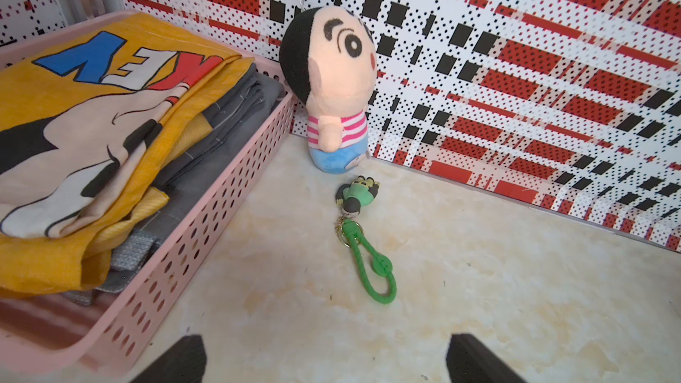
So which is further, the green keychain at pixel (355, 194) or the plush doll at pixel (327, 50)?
the green keychain
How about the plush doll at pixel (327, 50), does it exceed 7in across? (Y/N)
N
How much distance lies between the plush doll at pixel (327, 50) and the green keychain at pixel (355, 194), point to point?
149mm
